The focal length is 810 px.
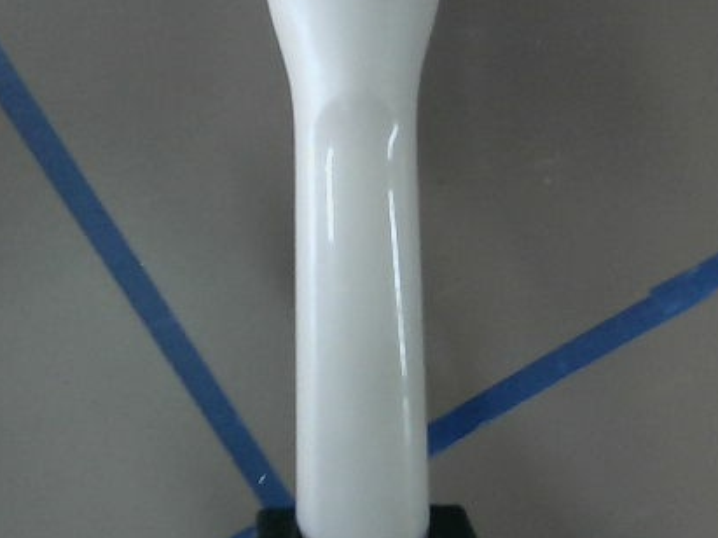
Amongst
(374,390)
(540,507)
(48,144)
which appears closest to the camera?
(374,390)

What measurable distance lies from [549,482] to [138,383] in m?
0.137

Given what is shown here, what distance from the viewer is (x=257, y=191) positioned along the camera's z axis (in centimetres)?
25.0

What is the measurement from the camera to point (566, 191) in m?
0.255

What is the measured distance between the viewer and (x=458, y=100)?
249 millimetres

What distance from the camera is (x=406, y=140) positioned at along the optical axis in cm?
14.7

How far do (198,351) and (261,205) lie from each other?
5.1 centimetres

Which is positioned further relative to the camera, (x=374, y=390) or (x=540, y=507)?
(x=540, y=507)

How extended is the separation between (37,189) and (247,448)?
10.6cm

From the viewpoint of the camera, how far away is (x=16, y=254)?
24.9cm

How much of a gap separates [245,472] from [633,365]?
130 millimetres

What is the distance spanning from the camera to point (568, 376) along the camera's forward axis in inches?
10.39

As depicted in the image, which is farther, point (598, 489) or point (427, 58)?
point (598, 489)

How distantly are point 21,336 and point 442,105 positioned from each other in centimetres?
15.2

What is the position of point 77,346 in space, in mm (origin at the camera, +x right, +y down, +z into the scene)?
(-90, 25, 254)

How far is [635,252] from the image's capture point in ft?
0.850

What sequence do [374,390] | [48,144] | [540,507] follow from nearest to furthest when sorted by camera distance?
[374,390] → [48,144] → [540,507]

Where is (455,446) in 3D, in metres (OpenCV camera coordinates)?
(0.031, 0.058, 0.266)

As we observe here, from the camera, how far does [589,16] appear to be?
248mm

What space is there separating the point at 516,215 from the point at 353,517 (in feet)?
0.457

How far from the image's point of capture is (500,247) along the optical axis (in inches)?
10.10

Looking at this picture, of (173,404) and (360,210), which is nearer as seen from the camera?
(360,210)

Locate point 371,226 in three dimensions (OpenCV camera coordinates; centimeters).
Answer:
(0.2, -0.8, 14.3)
